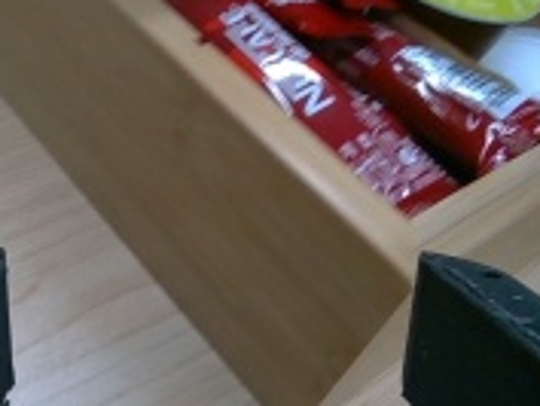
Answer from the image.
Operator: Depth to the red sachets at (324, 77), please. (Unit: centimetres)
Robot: Roughly 17.1cm from the viewpoint.
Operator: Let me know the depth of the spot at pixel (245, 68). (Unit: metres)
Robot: Roughly 0.167m.
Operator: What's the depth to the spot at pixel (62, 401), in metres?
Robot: 0.170m from the camera.
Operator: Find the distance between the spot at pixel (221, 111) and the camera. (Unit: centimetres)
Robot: Approximately 15.6cm.
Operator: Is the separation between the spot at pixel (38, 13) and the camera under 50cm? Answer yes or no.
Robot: yes
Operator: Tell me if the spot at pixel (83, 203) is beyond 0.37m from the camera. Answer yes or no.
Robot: no
